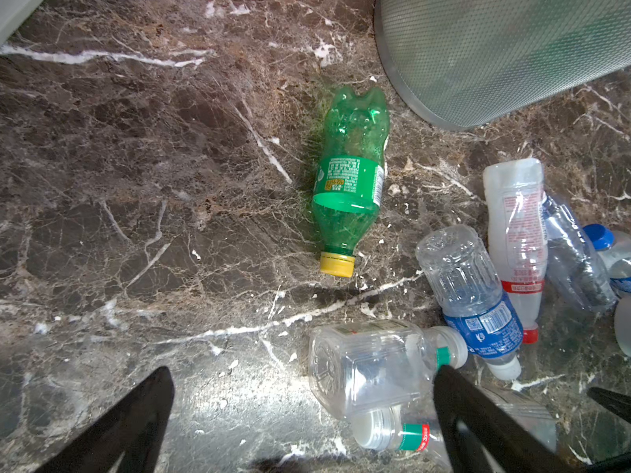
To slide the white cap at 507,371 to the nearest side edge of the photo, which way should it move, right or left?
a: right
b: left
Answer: a: right
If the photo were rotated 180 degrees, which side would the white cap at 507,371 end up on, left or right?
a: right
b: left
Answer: b: left
